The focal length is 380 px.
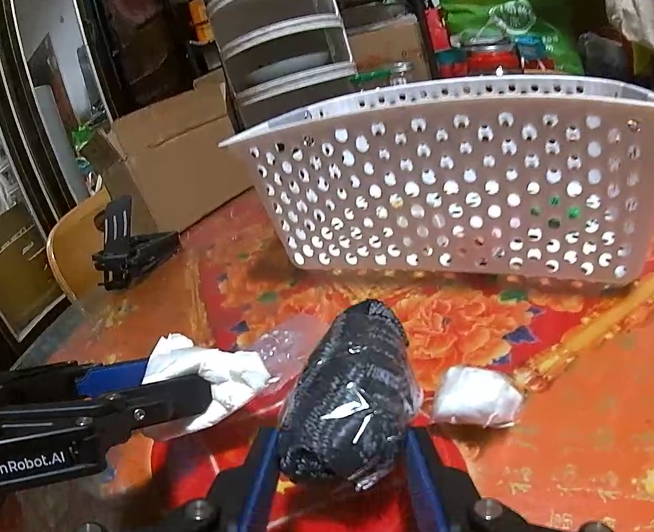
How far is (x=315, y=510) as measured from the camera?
0.450ft

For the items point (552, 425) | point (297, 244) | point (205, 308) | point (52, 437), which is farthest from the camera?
point (205, 308)

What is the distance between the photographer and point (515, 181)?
0.607 feet

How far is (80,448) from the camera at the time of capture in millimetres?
99

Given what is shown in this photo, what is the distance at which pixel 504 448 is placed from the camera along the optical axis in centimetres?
13.8

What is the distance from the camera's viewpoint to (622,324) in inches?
6.82

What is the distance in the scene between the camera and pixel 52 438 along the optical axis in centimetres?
9.1

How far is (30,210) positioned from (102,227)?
271mm

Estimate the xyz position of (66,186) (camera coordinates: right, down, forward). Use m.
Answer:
(-0.647, -0.231, 0.780)

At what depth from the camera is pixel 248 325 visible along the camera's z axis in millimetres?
280

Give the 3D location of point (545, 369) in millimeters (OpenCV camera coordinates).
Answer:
(113, 49, 167)

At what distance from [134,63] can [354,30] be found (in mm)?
659

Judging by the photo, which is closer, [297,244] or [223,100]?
[297,244]

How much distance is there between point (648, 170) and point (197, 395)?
257 mm

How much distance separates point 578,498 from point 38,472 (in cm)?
20.0

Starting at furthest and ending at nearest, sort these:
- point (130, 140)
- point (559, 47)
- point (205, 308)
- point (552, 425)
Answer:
point (559, 47), point (130, 140), point (205, 308), point (552, 425)

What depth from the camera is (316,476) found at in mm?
94

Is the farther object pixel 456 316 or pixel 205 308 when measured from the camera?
pixel 205 308

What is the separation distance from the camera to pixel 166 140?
514mm

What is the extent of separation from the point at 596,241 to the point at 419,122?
122 millimetres

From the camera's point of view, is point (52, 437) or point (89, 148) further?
point (89, 148)

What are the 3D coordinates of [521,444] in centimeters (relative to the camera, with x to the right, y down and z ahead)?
(8.6, 7.5, 13.6)

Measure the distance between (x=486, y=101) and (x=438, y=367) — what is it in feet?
0.46
